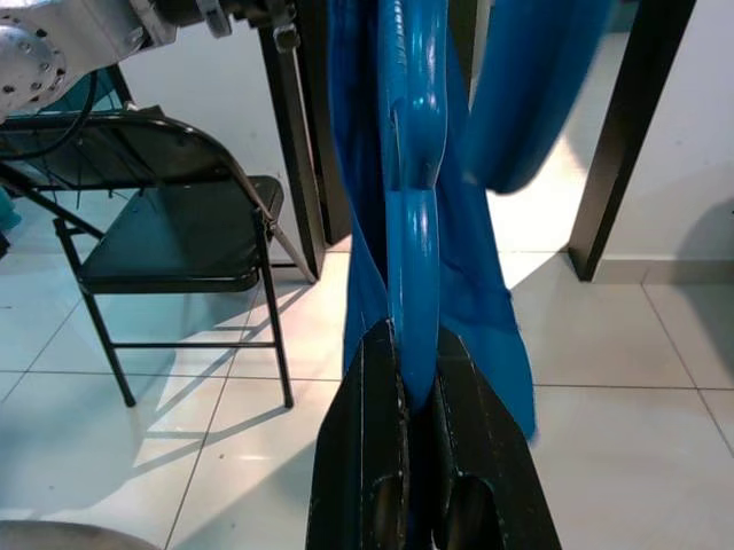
Point to a folding chair.
Answer: (173, 229)
